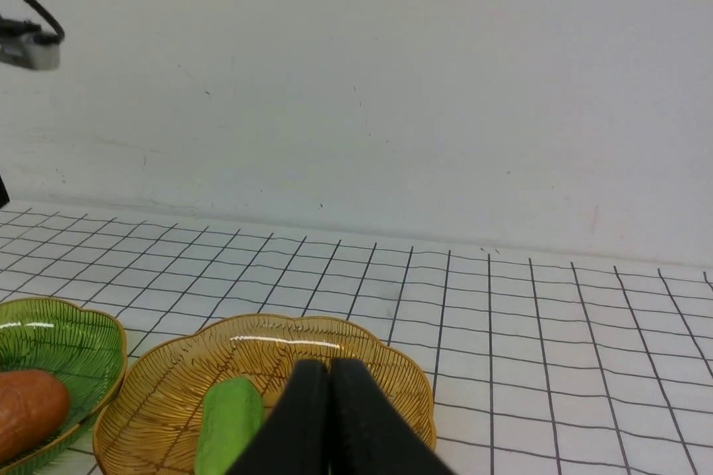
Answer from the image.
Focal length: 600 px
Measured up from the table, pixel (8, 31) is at 30 centimeters.
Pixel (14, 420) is 5 centimeters above the table.
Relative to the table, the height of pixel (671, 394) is 0 centimeters.
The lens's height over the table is 35 centimeters.
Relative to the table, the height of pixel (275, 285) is 0 centimeters.
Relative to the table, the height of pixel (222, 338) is 3 centimeters.
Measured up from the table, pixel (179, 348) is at 3 centimeters.
